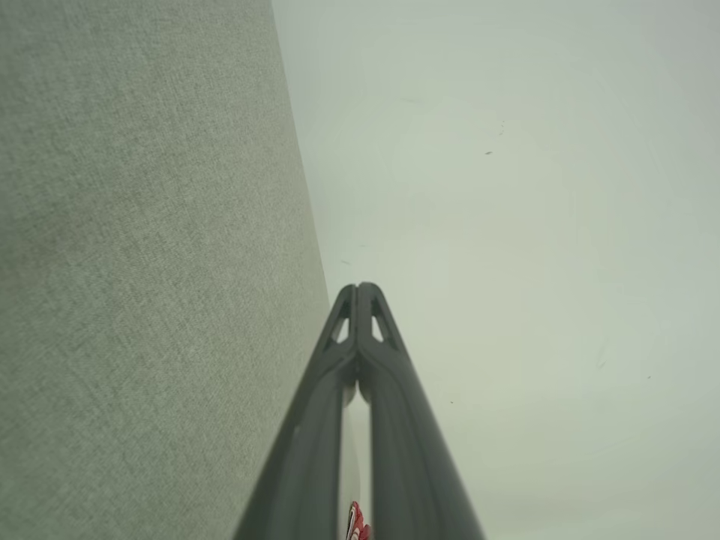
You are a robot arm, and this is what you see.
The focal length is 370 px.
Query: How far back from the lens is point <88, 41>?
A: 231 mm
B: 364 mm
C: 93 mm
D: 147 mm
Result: D
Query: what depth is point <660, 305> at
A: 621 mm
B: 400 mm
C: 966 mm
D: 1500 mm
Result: A
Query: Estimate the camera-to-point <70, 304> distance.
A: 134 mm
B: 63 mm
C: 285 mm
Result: A
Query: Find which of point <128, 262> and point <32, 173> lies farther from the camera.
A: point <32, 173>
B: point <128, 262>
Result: B
